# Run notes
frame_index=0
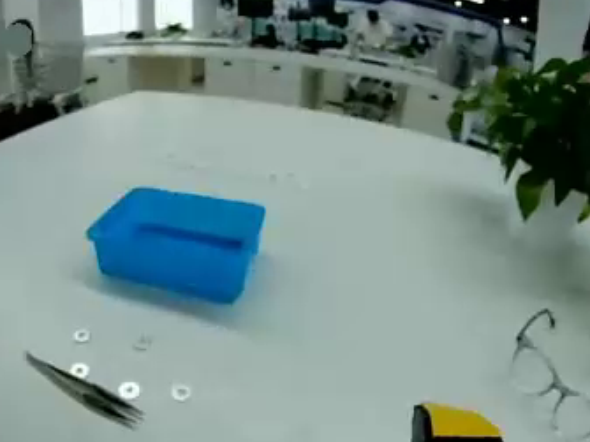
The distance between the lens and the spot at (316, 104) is 10.6 ft.
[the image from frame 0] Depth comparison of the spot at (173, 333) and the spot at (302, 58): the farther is the spot at (302, 58).
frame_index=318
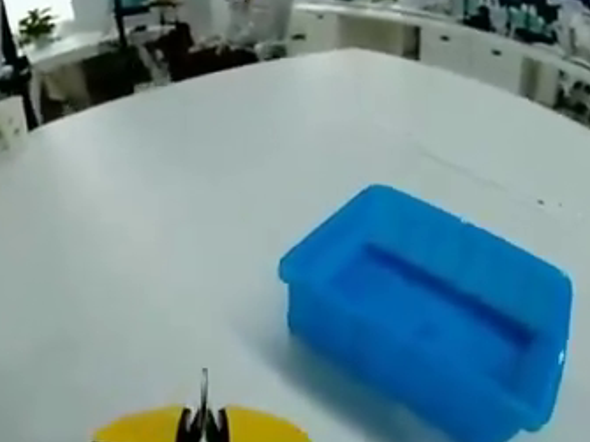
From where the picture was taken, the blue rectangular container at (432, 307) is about 0.8 ft away.
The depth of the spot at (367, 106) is 1.9 ft.
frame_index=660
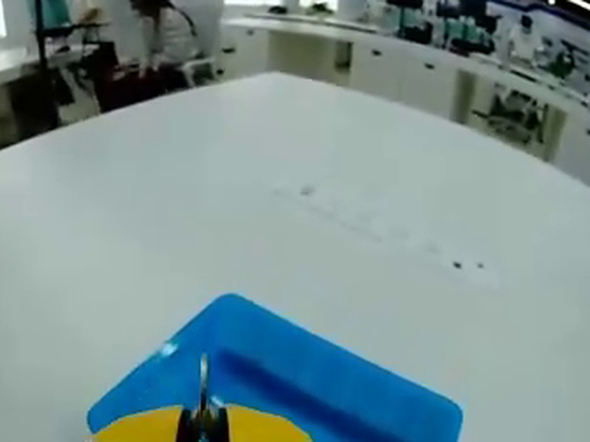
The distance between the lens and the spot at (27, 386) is 0.6 ft.
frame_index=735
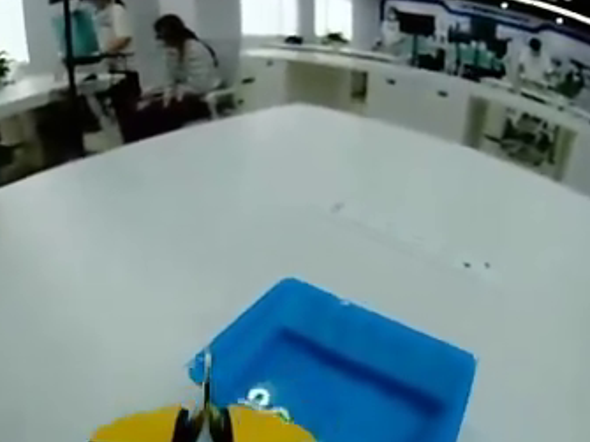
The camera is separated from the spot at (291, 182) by 1.9 ft.
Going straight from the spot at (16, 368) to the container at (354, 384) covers 0.9 ft.
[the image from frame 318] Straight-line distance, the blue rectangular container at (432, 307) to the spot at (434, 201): 0.5 ft.
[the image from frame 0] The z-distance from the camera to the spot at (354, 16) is 16.0 ft.
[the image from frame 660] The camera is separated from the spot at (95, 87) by 6.5 ft.
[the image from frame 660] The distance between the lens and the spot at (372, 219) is 1.4 ft.
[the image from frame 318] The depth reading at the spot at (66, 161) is 1.3 ft.
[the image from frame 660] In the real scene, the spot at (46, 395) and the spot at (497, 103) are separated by 15.0 ft, point to point.
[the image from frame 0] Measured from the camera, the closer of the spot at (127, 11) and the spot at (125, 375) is the spot at (125, 375).
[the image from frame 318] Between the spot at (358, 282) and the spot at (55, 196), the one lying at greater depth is the spot at (55, 196).
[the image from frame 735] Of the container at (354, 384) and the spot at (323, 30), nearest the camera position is the container at (354, 384).
